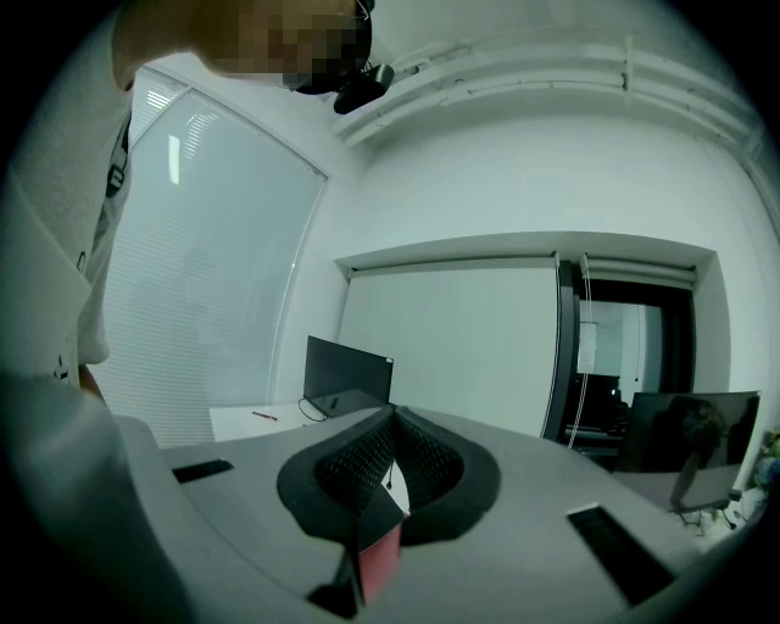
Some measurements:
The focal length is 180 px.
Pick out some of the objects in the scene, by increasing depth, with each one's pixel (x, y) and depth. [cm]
- black computer monitor: [339, 380]; 78.1 cm
- white window blind: [477, 340]; 82.6 cm

